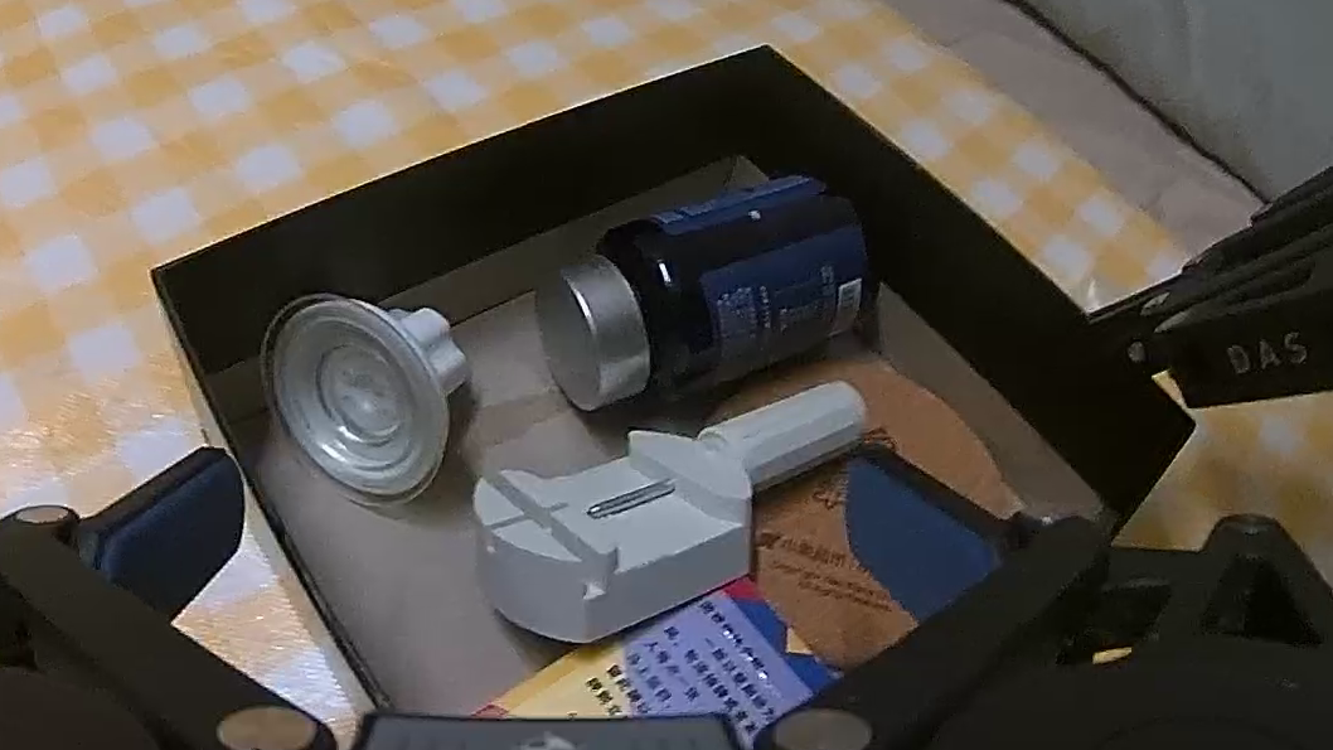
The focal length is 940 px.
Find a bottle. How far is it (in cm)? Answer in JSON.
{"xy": [704, 295], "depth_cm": 23.8}
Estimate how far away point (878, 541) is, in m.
0.124
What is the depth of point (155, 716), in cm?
6.1
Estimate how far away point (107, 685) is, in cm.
6.7
